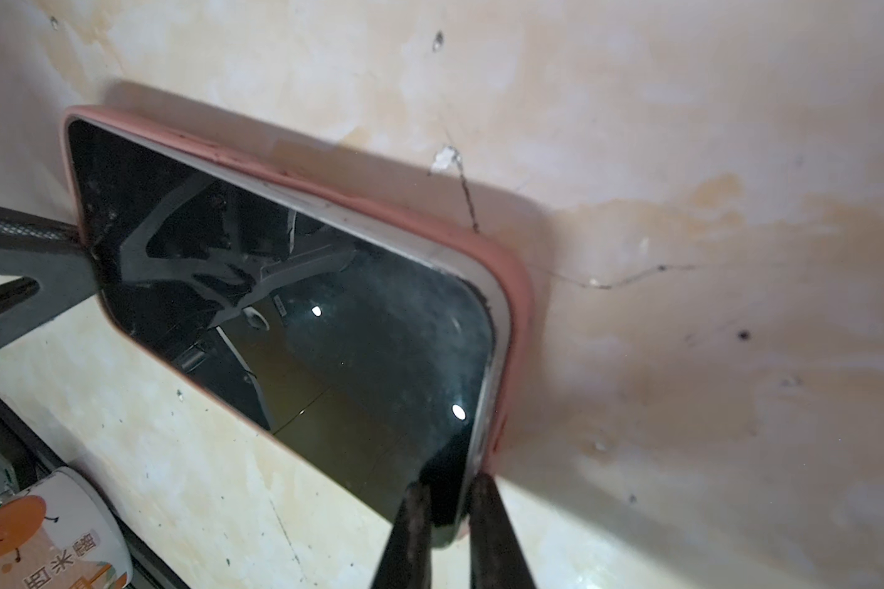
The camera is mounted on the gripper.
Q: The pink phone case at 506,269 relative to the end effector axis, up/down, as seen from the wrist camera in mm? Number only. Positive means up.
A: 48
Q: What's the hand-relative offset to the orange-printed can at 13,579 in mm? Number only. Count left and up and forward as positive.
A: (197, -122, 50)
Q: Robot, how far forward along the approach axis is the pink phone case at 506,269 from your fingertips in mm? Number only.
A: 12
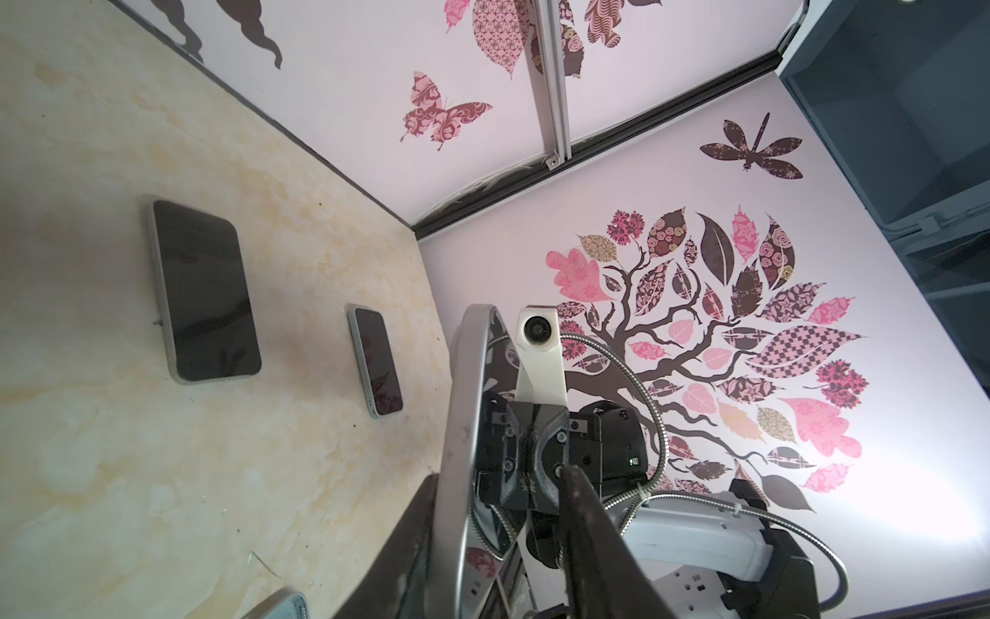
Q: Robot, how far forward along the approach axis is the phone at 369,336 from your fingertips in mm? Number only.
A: 361
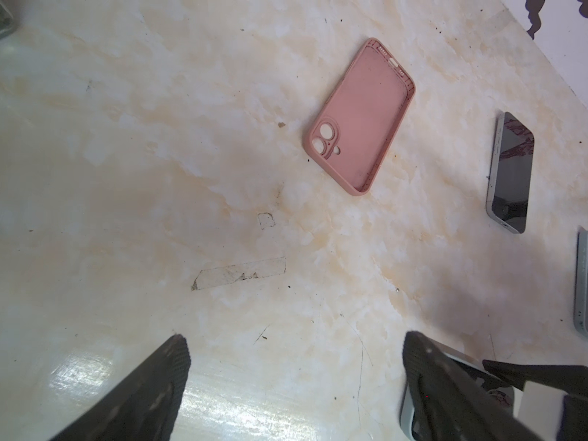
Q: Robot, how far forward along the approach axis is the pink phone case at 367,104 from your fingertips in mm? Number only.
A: 204
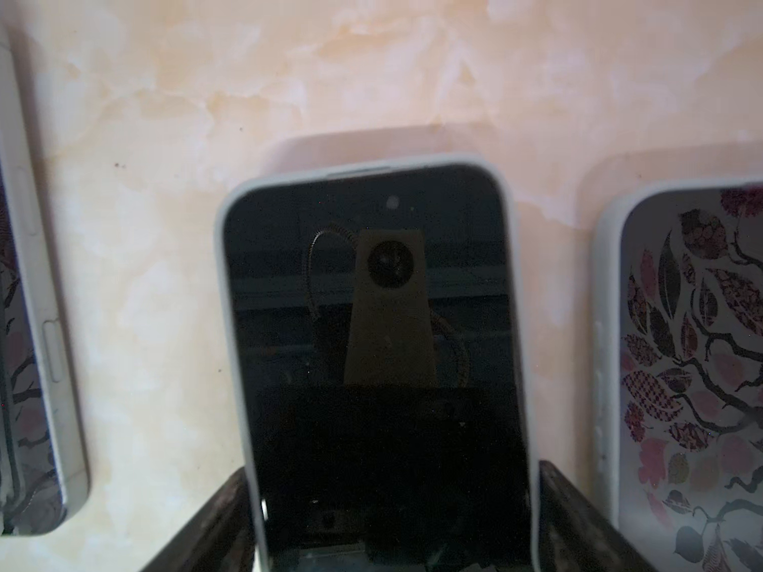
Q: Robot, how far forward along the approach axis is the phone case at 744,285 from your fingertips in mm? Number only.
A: 10
